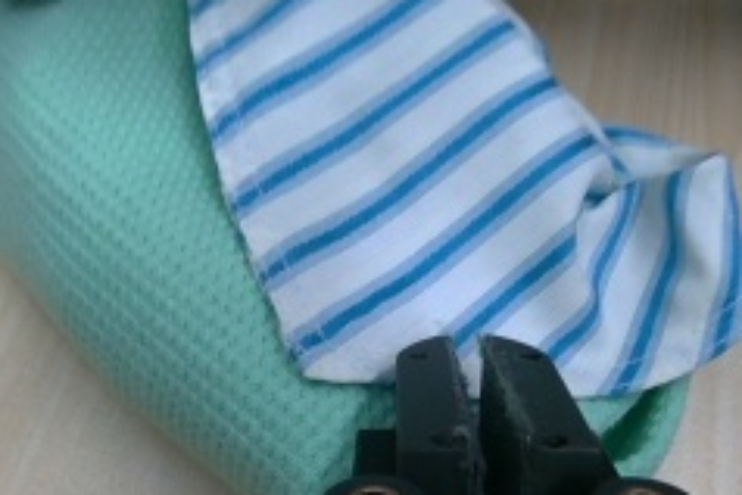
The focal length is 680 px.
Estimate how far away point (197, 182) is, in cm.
9.8
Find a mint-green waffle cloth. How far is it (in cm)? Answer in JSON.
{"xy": [35, 88], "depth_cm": 10.0}
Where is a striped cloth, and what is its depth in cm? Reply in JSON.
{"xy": [456, 213], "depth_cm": 10.7}
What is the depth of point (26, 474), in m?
0.126
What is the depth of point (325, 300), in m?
0.096
